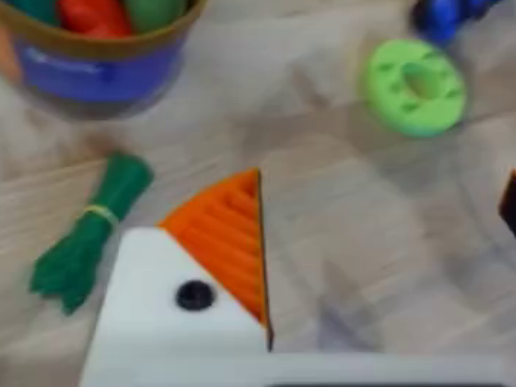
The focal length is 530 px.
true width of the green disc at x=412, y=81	9.0cm
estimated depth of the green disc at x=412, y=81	45.4cm
